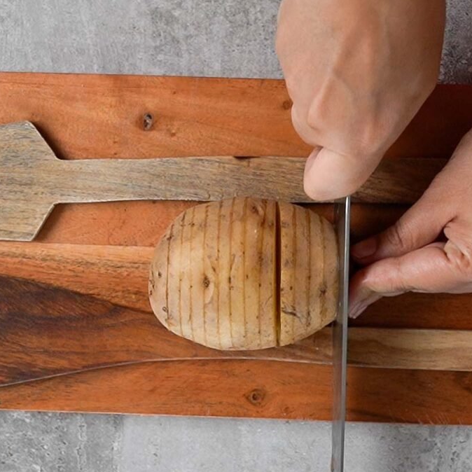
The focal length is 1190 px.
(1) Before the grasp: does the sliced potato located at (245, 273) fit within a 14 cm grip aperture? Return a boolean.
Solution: True
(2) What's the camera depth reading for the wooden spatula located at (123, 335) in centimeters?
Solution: 60.4 cm or so.
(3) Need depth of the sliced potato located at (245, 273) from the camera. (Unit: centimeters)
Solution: Approximately 54.8 cm.
